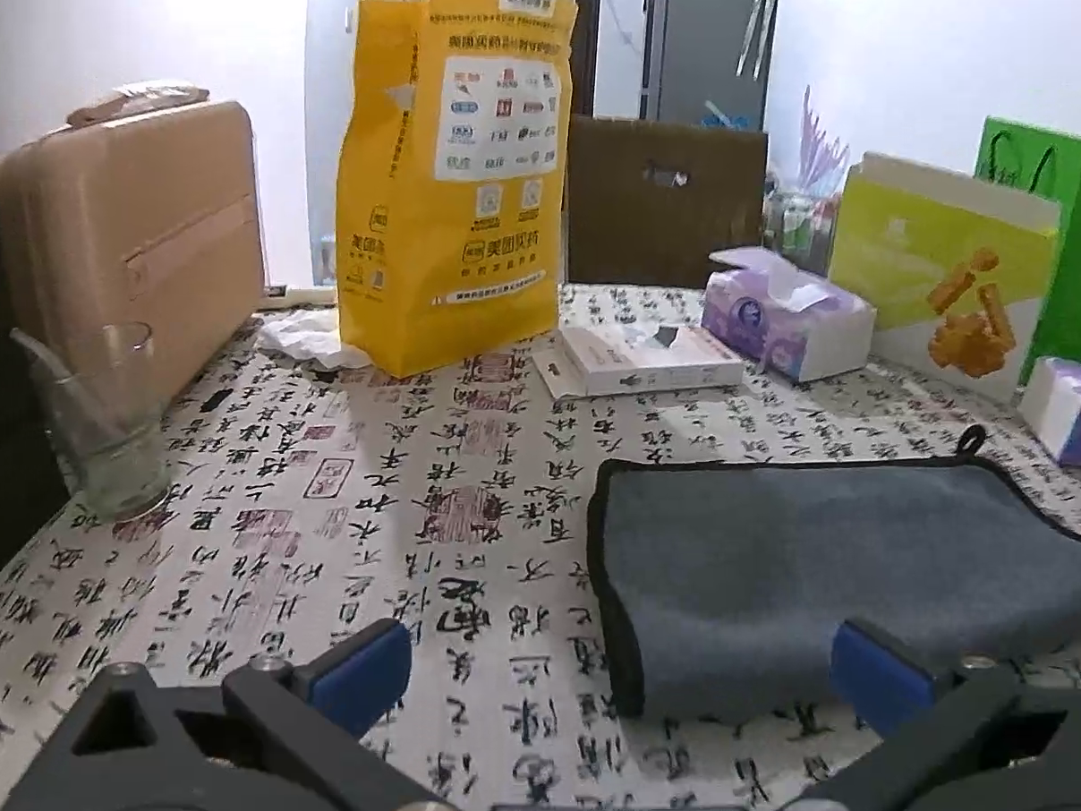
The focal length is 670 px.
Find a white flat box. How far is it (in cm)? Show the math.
Pixel: (646, 371)
Endpoints: (536, 364), (727, 348)
Size in pixels = √((727 − 536)² + (364 − 348)²) = 192 px
Physical size ≈ 15.7 cm
Distance from the camera = focal length × physical size / size in pixels = 670 × 15.7 / 192 = 54.8 cm
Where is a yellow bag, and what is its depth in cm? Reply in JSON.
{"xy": [458, 187], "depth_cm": 43.9}
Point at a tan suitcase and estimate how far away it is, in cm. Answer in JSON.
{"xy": [136, 241], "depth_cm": 35.4}
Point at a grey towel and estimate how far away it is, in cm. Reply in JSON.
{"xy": [834, 563], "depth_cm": 32.8}
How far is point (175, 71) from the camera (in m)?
1.94
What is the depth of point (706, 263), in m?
1.28
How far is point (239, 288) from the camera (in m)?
0.54
